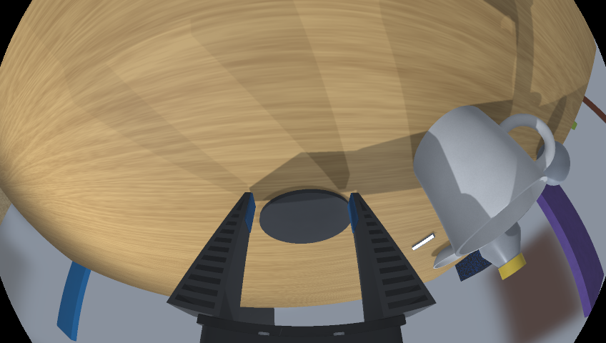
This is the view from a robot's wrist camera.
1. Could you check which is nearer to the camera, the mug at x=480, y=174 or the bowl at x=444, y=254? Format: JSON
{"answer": "mug"}
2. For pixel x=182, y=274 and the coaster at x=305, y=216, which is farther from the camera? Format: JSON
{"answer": "pixel x=182, y=274"}
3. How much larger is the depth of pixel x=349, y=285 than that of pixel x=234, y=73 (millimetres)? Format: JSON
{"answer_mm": 304}
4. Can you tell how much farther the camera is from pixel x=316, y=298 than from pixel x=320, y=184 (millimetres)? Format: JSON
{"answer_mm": 324}
